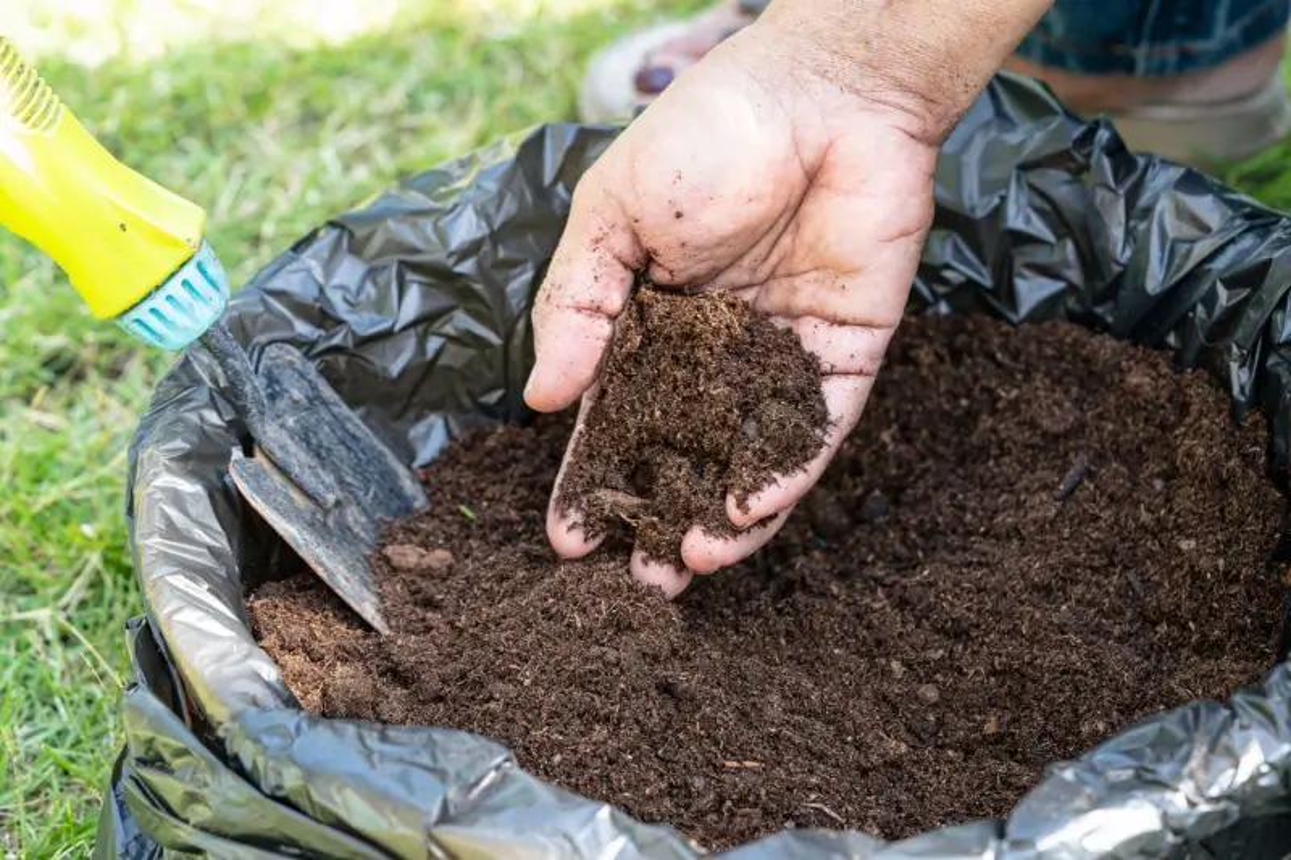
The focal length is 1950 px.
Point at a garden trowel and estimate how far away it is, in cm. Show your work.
Pixel: (323, 480)
Endpoints: (268, 347), (388, 631)
Apparent size = √((388 - 268)² + (631 - 347)²) = 308 px
Physical size ≈ 9.3 cm
Depth = focal length × physical size / apparent size = 1950 × 9.3 / 308 = 58.9 cm
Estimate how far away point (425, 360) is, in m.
0.641
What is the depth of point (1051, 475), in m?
0.598
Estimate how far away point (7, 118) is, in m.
0.478
